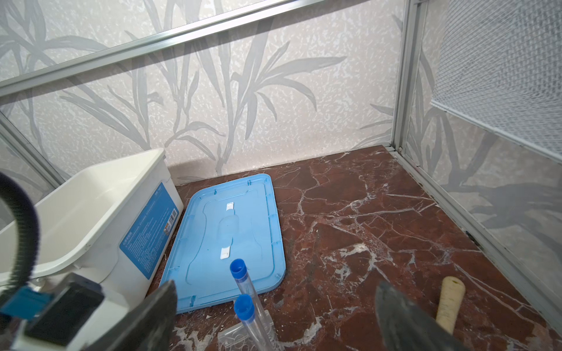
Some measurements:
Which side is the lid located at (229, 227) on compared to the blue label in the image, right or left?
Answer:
right
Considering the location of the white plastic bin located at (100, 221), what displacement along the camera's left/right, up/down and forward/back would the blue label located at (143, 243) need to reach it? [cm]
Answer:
left: 0.7, up: 6.0, back: 9.0
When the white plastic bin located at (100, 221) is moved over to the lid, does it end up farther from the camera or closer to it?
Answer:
farther
